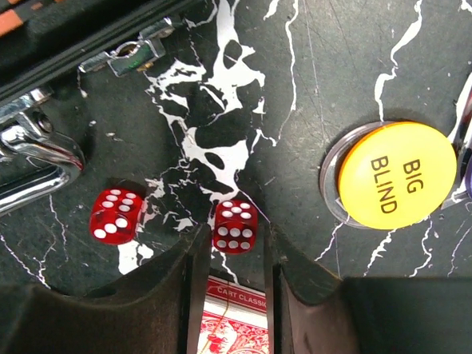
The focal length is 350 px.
What's the grasp width for the red die at x=234, y=234? A rough figure will do.
Answer:
About 19 millimetres.
Which of these two is further from the camera: the chrome handle at x=27, y=138, the red die at x=234, y=234?
Answer:
The red die.
